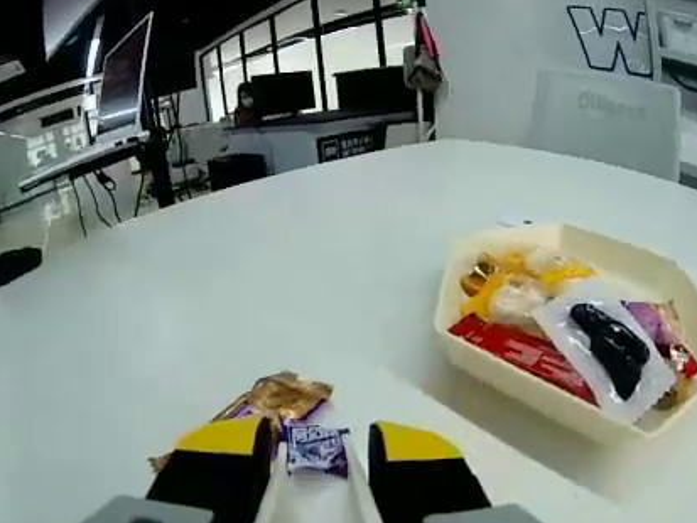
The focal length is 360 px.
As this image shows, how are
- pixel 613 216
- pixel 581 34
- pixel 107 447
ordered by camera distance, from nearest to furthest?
pixel 107 447 < pixel 613 216 < pixel 581 34

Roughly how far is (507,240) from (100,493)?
1.011ft

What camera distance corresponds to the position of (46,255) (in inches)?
15.42

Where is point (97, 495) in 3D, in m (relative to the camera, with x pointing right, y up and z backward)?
(-0.112, -0.109, -0.105)

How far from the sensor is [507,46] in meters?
1.85

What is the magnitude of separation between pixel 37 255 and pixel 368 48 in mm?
3629

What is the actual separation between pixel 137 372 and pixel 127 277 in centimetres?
16.0

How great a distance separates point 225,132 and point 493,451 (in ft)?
9.78

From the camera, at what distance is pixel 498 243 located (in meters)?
0.26

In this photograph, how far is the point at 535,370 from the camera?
5.51 inches

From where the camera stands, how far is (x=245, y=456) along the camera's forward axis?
7.6 cm

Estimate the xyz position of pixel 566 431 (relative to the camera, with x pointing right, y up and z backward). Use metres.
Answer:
(0.105, -0.079, -0.131)

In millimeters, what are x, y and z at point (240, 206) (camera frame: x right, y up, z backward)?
(-155, 80, -492)

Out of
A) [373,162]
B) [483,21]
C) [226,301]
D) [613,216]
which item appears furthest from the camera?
[483,21]

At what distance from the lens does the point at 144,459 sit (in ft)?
0.43

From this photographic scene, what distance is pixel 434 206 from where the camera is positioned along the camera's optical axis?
433 millimetres

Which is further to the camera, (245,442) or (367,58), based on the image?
(367,58)

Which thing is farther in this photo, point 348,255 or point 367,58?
point 367,58

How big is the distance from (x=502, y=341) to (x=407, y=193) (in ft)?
1.17

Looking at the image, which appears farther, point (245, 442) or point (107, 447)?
point (107, 447)

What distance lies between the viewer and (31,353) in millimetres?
194

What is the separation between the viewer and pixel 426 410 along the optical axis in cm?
15.9

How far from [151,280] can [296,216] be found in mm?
195
